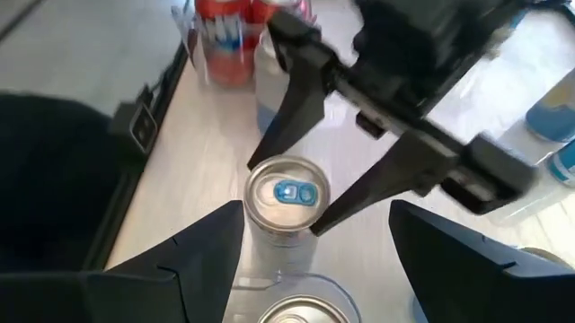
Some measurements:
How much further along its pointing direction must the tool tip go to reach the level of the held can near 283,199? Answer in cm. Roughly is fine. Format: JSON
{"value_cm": 5}
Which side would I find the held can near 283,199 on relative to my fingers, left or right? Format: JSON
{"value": "left"}
